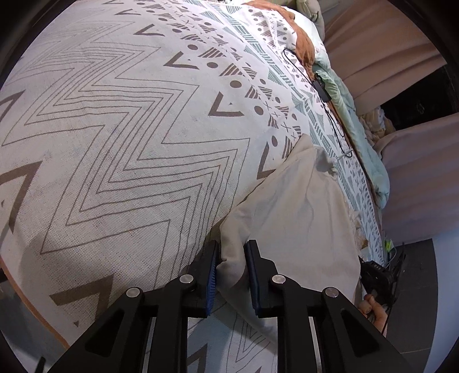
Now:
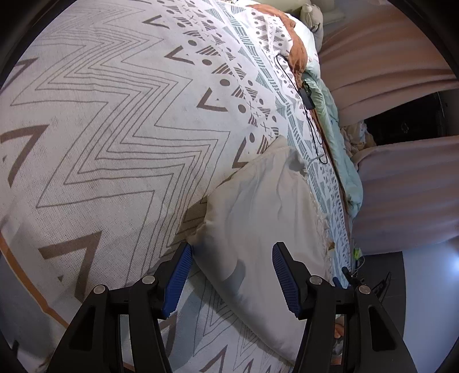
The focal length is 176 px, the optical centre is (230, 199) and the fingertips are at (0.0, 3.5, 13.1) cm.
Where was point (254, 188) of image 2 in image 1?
[282, 198]
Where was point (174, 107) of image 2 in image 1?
[182, 119]
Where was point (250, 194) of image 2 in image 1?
[277, 204]
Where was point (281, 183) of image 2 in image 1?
[310, 187]
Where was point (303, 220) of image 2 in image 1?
[338, 224]
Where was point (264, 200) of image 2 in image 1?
[294, 208]
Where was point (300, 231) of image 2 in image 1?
[336, 237]
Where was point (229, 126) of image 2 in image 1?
[248, 132]
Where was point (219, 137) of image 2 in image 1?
[239, 146]
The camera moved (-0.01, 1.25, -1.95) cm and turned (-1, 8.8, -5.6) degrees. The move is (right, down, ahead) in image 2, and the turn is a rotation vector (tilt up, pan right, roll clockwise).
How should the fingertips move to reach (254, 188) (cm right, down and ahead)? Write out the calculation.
Match in image 1: (282, 198)
Lens distortion: small
With the camera's turn undone = (282, 198) rotated by (1, -8.8, 5.6) degrees = (254, 199)
Shift in y = 199 − 188 = 11 px
Pixels from centre = 199 − 199 = 0 px
Depth = (focal length × move down − pixels from centre × move ahead) ÷ shift = (176 × 1.25 − 0 × (-1.95)) ÷ 11 = (220 − 0) ÷ 11 = 220 ÷ 11 = 20.0 cm
Right of the camera = (x − centre x) × depth ÷ focal length = (254 − 230) × 20.0 ÷ 176 = 2.7 cm
Down from the camera = (y − centre y) × depth ÷ focal length = (188 − 199) × 20.0 ÷ 176 = -1.2 cm
From the fingertips = (right, down, depth) − fingertips = (2.7, -1.2, 20.0) − (0.0, 3.5, 13.1) = (2.7, -4.7, 6.9) cm
Would closing now pinch that exact spot? no
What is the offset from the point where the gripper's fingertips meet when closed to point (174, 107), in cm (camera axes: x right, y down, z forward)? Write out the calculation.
Match in image 1: (182, 119)
Lens distortion: too large to triangulate
Depth ≈ 14.1 cm
Right of the camera ≈ -5.2 cm
Down from the camera ≈ -8.5 cm
From the fingertips = (right, down, depth) − fingertips = (-5.2, -8.5, 14.1) − (0.0, 3.5, 13.1) = (-5.2, -12.0, 1.0) cm
Would closing now pinch that exact spot? no
